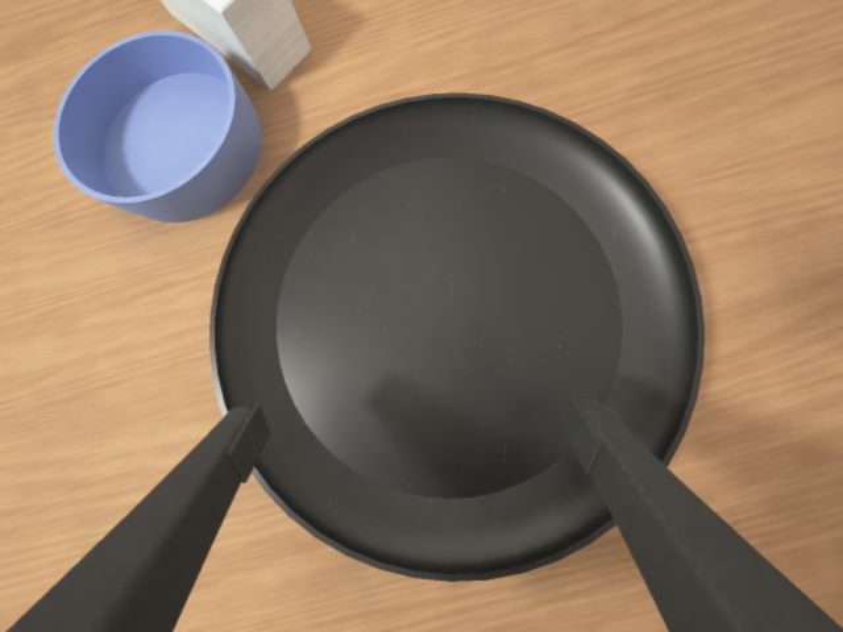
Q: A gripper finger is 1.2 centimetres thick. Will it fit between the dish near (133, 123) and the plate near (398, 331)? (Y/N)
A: Y
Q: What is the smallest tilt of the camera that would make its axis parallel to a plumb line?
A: 10 degrees
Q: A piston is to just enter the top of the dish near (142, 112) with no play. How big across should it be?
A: 8.6 centimetres
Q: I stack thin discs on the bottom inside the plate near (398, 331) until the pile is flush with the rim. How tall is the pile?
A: 1.5 centimetres
